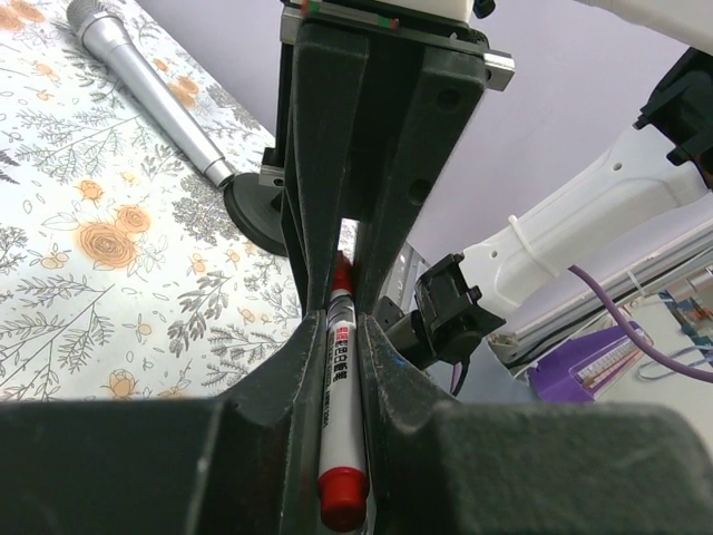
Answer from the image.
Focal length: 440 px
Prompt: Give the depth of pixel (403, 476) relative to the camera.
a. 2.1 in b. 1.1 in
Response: a

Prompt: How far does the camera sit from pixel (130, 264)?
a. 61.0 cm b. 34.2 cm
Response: b

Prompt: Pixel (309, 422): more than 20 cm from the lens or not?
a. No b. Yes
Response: a

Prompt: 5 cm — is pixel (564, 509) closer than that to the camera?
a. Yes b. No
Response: a

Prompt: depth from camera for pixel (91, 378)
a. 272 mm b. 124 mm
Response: a

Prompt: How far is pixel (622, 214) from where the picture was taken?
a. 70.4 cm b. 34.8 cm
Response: b

